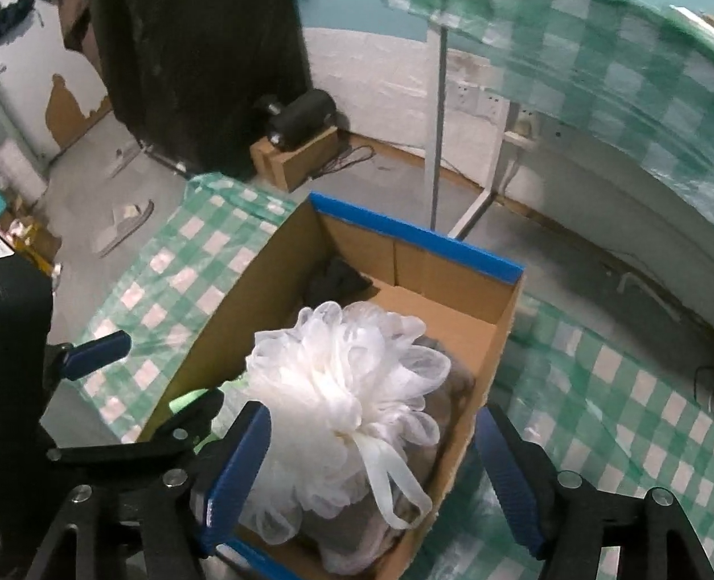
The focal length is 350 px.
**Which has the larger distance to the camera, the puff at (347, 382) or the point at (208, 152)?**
point at (208, 152)

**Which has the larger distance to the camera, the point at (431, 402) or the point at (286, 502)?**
point at (431, 402)

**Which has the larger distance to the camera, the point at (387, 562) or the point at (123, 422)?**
point at (123, 422)

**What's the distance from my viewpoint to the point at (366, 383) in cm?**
21.7

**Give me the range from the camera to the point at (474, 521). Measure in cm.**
25.0

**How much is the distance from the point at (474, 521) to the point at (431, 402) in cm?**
12.1

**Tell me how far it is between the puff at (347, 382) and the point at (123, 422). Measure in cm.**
34.0

